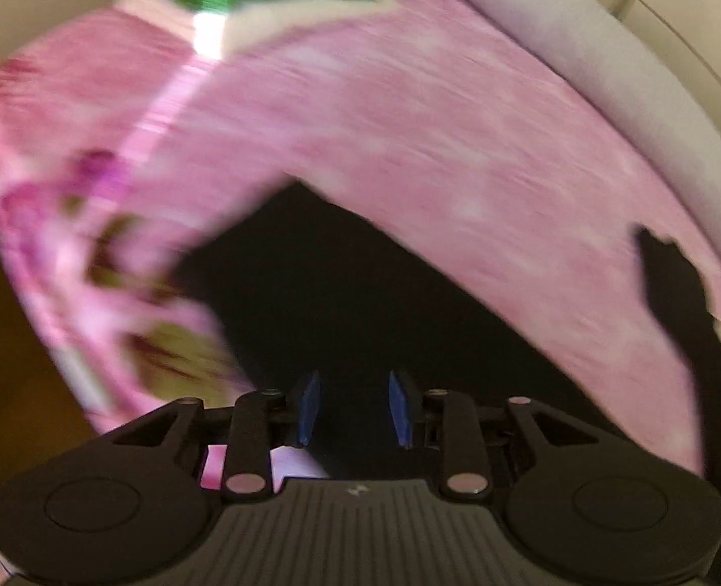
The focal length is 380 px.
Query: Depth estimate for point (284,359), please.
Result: 21.8 cm
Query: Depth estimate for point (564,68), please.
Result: 55.7 cm
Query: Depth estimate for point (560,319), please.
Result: 30.8 cm
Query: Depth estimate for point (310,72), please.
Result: 33.8 cm
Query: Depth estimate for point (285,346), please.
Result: 22.2 cm
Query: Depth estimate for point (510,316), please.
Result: 28.9 cm
